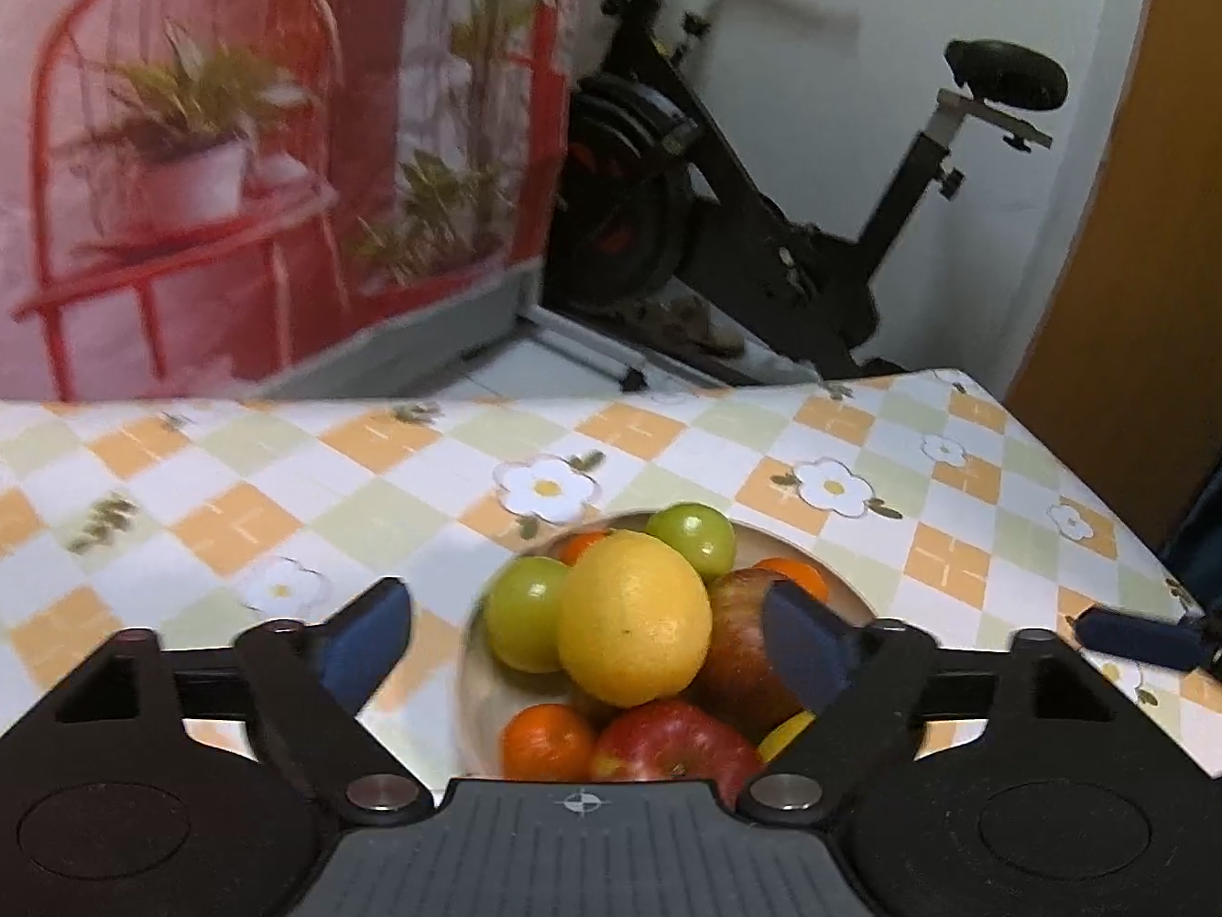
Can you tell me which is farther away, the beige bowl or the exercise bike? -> It's the exercise bike.
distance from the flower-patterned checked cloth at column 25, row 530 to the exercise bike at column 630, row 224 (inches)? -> roughly 46.2 inches
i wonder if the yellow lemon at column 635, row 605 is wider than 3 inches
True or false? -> False
